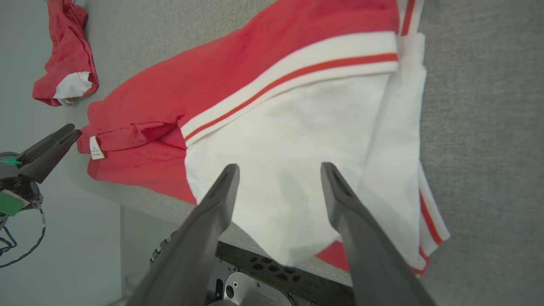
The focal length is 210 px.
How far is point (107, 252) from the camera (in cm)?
84.3
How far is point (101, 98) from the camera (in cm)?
33.0
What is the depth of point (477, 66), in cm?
9.8
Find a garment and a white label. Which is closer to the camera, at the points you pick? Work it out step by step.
Garment: pixel (69, 82), depth ≈ 33.5 cm
White label: pixel (97, 155), depth ≈ 28.2 cm
Comparison: 28.2 < 33.5
Closer: white label
